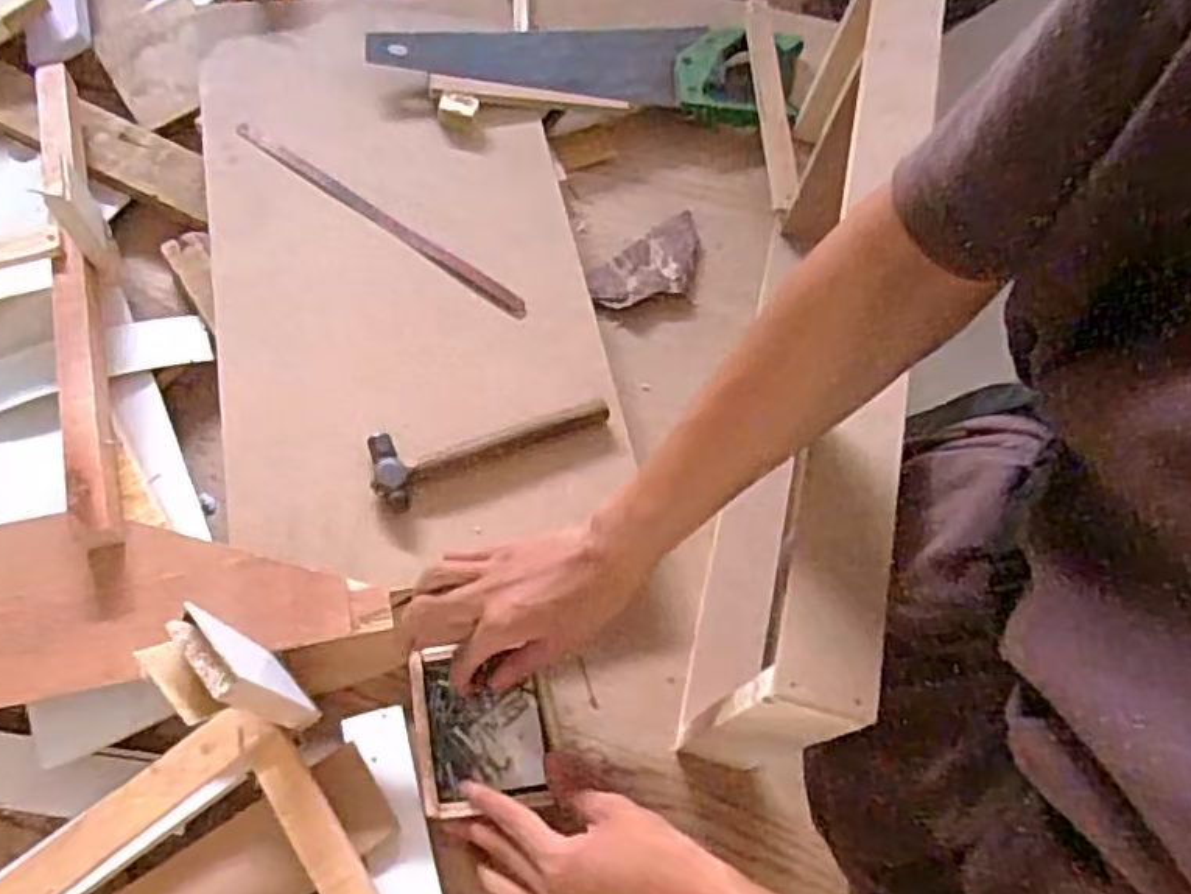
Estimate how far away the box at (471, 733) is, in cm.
59.4
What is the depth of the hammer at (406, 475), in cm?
65.5
